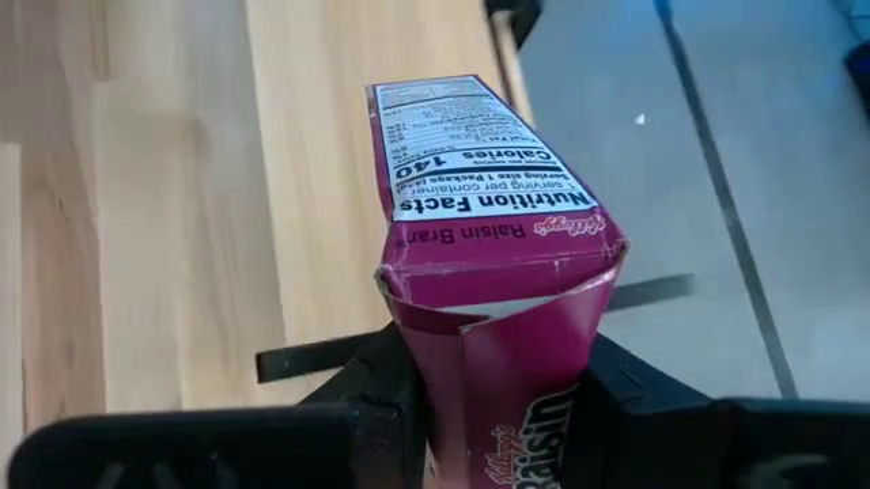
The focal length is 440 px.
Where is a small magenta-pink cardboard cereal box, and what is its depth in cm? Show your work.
Pixel: (506, 246)
Edge pixels: (381, 288), (615, 276)
Span in the image = sqrt((615 - 381)^2 + (288 - 276)^2) = 234 px
Real span ≈ 3.3 cm
Distance from the camera = focal length * real span / span in the image = 440 * 3.3 / 234 = 6.2 cm
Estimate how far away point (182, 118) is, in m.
0.340
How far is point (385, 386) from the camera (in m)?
0.065
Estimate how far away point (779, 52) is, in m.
1.946
